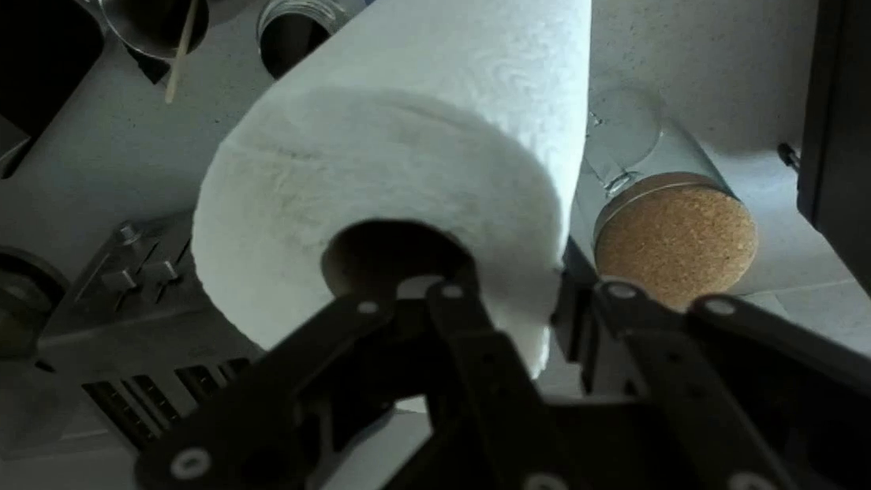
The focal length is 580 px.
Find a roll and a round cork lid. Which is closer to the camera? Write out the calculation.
Roll: pixel (394, 171), depth ≈ 13.9 cm
Round cork lid: pixel (678, 238), depth ≈ 42.2 cm
Compare the depths: 13.9 < 42.2
Closer: roll
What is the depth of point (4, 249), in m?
0.767
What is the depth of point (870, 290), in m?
0.469
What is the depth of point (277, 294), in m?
0.162
